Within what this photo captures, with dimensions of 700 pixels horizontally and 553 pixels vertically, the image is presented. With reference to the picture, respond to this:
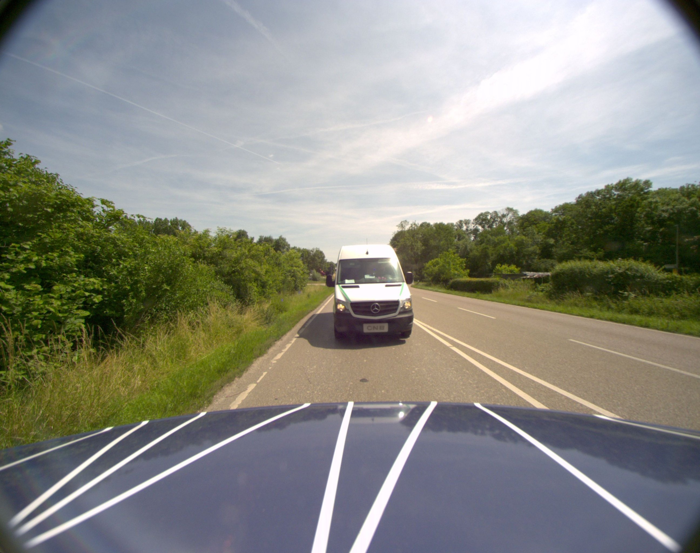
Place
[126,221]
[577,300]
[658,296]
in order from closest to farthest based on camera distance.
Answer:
[126,221] < [658,296] < [577,300]

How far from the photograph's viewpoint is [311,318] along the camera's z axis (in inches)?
397

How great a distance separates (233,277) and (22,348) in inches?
365

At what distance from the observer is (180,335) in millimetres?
5785

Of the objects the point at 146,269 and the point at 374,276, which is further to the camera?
the point at 374,276

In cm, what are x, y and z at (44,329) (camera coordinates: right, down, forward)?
(-461, 75, 370)

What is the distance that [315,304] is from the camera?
46.6 feet

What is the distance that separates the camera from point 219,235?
11263 mm

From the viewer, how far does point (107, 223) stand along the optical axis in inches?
196

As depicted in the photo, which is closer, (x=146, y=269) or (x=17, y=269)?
(x=17, y=269)

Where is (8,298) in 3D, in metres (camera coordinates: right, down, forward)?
(-4.79, 0.26, 3.43)

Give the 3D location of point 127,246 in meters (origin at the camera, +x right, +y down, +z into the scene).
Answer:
(-5.33, -0.77, 5.85)

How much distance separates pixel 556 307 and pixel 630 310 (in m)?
2.61

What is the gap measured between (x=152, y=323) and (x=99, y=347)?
4.53 ft

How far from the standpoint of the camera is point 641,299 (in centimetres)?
1046

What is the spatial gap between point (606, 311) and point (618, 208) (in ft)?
168

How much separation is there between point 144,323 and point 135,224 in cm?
219

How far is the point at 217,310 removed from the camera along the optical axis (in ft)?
28.7

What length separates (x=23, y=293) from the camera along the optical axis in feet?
11.7

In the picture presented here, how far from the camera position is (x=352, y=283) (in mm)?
7812

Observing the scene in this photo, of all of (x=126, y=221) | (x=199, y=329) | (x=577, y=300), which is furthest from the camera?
(x=577, y=300)

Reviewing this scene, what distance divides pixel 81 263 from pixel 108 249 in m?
0.53

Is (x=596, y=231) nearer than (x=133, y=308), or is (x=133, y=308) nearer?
(x=133, y=308)
